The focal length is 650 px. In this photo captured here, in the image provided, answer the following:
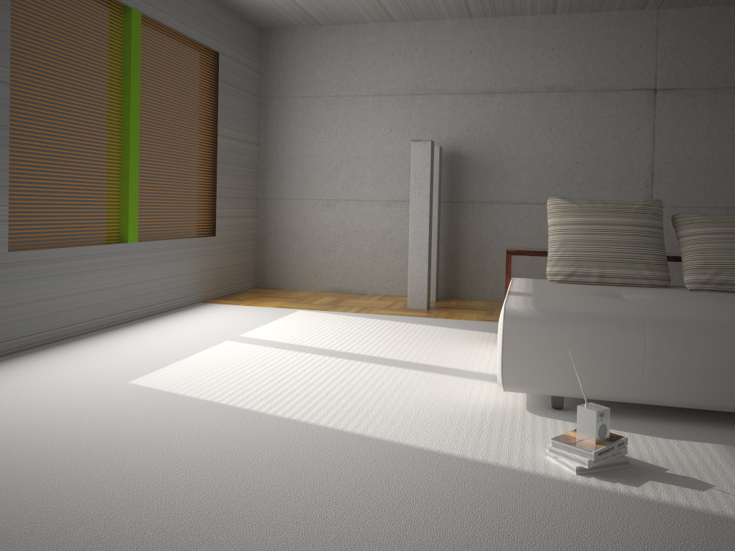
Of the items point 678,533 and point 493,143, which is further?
point 493,143

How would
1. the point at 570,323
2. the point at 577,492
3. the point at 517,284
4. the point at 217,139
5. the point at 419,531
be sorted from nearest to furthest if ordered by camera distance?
1. the point at 419,531
2. the point at 577,492
3. the point at 570,323
4. the point at 517,284
5. the point at 217,139

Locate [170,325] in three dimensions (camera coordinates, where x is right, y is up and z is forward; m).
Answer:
(-1.61, -0.40, 5.36)

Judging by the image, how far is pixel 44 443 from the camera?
272cm

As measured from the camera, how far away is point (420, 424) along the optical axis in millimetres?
3082

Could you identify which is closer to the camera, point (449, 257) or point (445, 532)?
point (445, 532)

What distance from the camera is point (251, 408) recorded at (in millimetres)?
3247

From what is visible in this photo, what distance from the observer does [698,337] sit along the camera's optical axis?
3.07 metres

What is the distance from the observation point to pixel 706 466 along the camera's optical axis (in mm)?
2659

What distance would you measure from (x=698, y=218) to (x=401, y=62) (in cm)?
395

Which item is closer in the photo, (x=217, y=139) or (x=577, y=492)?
(x=577, y=492)

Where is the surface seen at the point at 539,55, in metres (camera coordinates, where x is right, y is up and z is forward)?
(1.87, 2.39, 6.87)

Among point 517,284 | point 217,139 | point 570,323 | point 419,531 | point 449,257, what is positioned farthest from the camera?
point 449,257

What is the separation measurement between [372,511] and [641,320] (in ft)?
5.58

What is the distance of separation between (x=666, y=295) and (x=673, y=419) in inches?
36.2

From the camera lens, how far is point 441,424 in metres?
3.09

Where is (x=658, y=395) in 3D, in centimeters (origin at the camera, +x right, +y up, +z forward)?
(139, -57, 314)

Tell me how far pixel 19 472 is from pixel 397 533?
142 cm

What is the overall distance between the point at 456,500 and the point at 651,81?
5.80 m

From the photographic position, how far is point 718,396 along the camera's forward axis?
3.08 m

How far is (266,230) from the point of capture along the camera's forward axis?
25.7 ft

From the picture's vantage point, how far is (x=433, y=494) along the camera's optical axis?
7.70 feet

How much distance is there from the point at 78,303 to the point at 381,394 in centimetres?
259
